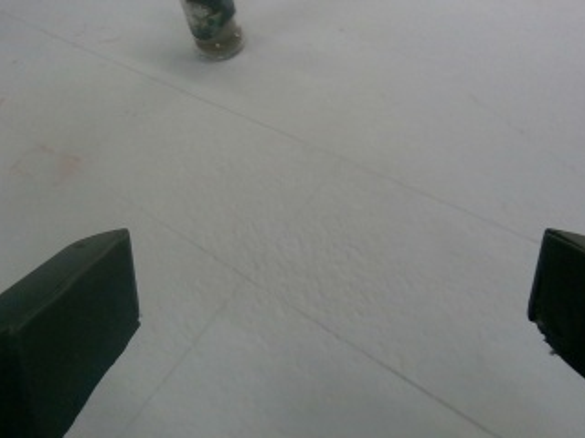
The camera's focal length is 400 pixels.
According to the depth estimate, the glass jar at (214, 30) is 285 millimeters from the camera.
